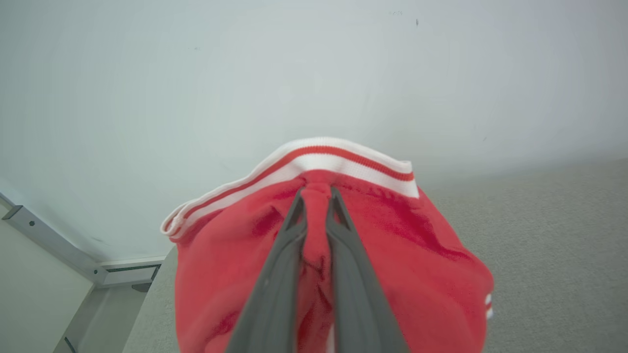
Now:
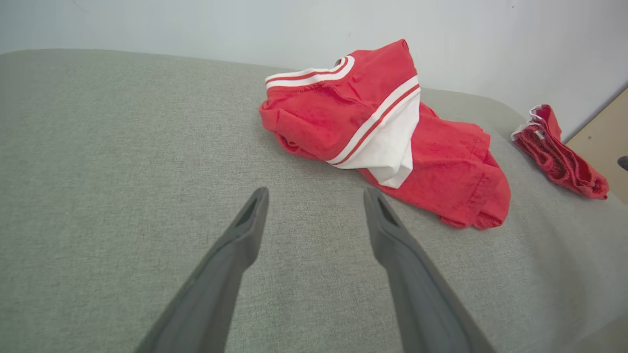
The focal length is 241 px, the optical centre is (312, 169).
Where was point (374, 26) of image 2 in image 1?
[526, 99]
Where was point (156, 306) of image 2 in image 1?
out of view
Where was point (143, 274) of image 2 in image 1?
out of view
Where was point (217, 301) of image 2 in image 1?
on the gripper
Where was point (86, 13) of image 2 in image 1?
[238, 167]
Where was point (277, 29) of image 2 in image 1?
[408, 135]
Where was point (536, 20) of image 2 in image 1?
out of view
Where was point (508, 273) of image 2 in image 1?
out of view
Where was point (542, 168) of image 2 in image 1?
out of view
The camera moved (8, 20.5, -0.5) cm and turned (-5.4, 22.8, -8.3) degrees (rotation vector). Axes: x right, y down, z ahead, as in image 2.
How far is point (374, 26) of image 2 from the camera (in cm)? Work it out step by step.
Same point in image 1: (526, 99)
Lens distortion: too large to triangulate
Depth by eye ≈ 56.5 cm
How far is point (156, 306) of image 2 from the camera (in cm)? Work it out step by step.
Same point in image 1: out of view, so can't triangulate
Depth by eye ≈ 14.8 cm
